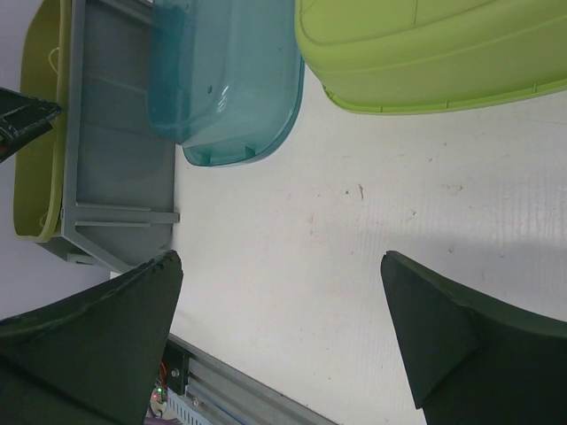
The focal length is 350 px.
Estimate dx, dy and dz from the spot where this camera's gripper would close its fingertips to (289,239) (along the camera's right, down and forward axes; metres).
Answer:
(0.006, 0.011, 0.249)

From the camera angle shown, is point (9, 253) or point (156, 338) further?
point (9, 253)

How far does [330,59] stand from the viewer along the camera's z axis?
27.4cm

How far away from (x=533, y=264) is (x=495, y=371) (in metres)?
0.217

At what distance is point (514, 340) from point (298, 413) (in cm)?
37.5

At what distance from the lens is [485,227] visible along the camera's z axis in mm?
261

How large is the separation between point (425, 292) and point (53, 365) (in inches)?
3.73

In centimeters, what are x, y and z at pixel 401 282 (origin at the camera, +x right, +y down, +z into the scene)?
(4.2, 2.4, 12.3)

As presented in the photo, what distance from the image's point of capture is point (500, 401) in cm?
6.9

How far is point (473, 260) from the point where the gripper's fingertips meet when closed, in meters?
0.190

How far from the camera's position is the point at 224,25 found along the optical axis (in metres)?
0.369

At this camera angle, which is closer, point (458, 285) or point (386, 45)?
point (458, 285)

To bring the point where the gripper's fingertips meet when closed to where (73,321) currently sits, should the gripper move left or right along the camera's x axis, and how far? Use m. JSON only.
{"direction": "left", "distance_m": 0.044}

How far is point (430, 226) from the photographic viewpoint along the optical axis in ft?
0.954

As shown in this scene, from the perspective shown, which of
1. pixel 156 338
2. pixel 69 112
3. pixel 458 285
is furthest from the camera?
pixel 69 112

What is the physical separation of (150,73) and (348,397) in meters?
0.485

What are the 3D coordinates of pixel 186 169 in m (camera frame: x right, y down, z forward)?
(-0.159, -0.074, 0.557)

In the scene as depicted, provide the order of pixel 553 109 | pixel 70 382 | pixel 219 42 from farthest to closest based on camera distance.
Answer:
pixel 219 42 > pixel 553 109 > pixel 70 382

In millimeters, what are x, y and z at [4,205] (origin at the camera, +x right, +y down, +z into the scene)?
(-555, -18, 676)

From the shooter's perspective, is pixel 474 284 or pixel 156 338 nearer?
pixel 156 338

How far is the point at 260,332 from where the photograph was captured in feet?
1.392

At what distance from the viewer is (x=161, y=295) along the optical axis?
0.124 meters

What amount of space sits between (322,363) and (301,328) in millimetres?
43

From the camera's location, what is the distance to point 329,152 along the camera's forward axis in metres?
0.366

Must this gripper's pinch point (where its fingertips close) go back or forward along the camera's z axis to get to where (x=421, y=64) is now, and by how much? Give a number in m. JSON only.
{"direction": "forward", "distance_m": 0.088}

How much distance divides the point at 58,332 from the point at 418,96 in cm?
29.1

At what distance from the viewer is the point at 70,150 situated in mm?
444
